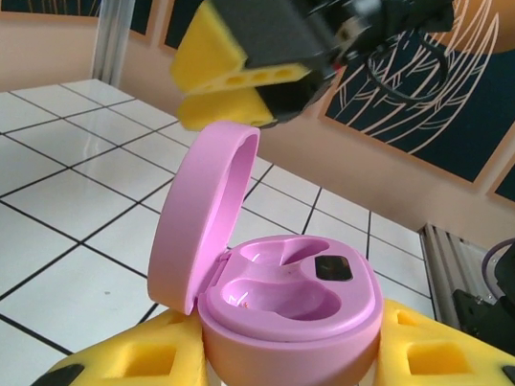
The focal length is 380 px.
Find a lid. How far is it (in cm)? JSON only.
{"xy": [206, 196], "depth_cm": 6.8}
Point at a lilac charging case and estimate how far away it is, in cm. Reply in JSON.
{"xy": [291, 333], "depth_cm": 6.5}
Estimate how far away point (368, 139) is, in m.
0.73
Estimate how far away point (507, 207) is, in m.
0.71
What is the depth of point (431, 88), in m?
0.67
